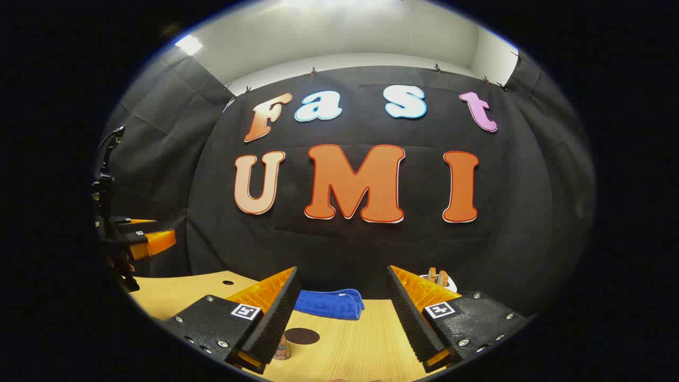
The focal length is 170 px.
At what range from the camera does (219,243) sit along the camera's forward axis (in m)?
0.645

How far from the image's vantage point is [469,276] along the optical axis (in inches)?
16.83

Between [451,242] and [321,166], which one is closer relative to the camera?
[451,242]

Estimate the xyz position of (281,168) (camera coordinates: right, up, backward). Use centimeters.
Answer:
(-23.9, 12.3, -65.2)

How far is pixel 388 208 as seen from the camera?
536mm

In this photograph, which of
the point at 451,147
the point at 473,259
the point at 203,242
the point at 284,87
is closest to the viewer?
the point at 473,259

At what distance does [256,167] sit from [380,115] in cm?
60.4

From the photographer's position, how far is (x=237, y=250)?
62.9cm

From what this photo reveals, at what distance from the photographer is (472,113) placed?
52.1cm

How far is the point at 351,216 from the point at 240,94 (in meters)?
1.439

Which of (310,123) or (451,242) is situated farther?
(310,123)

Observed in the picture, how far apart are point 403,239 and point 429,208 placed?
0.474 feet

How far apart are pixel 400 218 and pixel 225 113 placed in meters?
1.400

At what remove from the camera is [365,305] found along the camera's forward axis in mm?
501

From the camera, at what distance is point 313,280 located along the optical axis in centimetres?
57.8

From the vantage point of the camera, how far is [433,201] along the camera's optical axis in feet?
1.661

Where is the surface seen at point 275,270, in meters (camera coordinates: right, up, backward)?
(-0.274, -0.354, -0.607)
